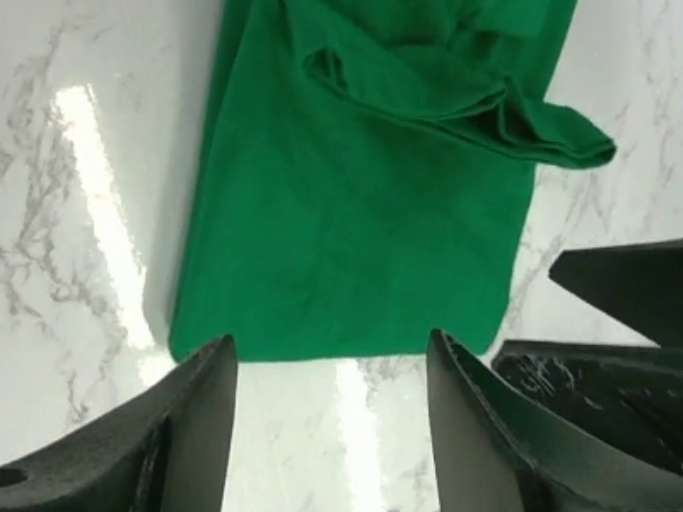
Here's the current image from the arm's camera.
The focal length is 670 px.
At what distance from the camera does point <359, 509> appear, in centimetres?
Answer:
41.0 centimetres.
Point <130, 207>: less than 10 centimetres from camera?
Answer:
No
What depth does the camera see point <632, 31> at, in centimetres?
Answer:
The depth is 43.2 centimetres.
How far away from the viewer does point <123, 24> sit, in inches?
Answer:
I'd estimate 9.7 inches.
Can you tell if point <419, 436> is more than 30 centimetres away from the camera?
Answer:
Yes
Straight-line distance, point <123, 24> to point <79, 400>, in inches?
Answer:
Looks like 6.0 inches.
